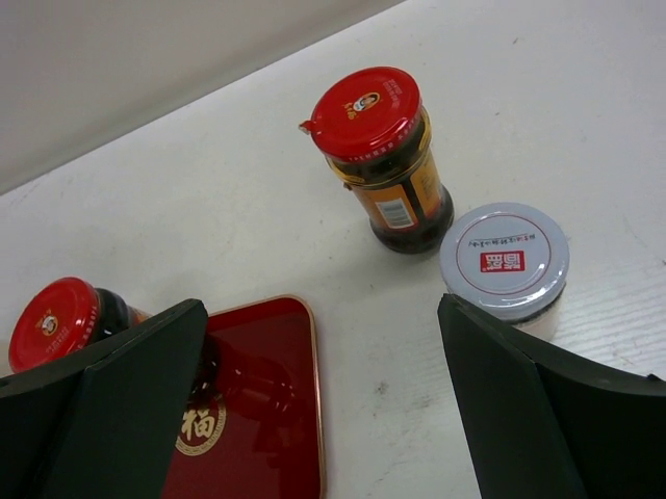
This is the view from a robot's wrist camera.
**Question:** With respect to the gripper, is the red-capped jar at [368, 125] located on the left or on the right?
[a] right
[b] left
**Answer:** a

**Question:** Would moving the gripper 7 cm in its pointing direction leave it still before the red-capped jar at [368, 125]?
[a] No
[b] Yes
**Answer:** b

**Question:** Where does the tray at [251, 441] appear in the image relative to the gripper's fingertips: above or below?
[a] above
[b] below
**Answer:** b

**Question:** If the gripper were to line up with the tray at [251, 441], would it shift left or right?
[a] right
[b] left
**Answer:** b

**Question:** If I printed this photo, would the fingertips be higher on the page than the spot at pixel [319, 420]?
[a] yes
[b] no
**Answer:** a

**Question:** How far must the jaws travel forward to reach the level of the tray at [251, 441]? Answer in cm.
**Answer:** 1 cm

